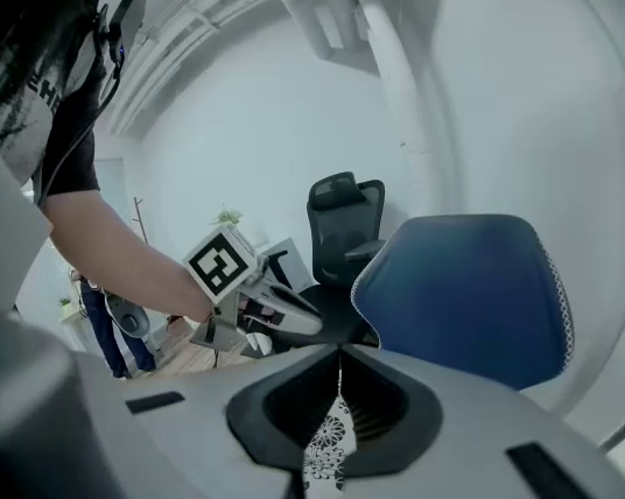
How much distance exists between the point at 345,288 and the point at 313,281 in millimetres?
418

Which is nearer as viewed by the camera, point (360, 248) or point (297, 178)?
point (360, 248)

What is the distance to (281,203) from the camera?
1.354 m

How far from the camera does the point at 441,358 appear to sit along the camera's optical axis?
284mm

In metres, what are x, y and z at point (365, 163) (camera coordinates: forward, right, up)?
(1.067, 0.336, 0.571)

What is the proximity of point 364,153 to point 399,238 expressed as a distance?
909 millimetres

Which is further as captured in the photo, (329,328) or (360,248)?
(329,328)

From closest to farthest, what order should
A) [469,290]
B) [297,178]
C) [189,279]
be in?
[189,279], [469,290], [297,178]

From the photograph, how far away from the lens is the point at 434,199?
50.7 cm

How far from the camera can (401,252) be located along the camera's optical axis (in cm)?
37.7

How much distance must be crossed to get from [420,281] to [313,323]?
257mm

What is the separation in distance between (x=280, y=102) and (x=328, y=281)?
1391 mm

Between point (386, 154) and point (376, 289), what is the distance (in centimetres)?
97.7

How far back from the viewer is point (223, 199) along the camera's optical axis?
5.126ft

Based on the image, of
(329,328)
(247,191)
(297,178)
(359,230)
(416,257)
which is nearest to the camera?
(416,257)

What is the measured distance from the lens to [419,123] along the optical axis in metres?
0.453

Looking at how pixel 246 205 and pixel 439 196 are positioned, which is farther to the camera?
pixel 246 205

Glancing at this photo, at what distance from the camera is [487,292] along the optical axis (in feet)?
0.685

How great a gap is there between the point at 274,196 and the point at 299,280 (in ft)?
2.218

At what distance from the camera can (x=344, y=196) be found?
38.08 inches

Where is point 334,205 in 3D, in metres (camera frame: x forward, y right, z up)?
(1.038, 0.126, 0.264)

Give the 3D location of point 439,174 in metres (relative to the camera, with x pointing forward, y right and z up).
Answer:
(0.498, 0.433, 0.273)

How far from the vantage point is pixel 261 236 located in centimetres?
149.4
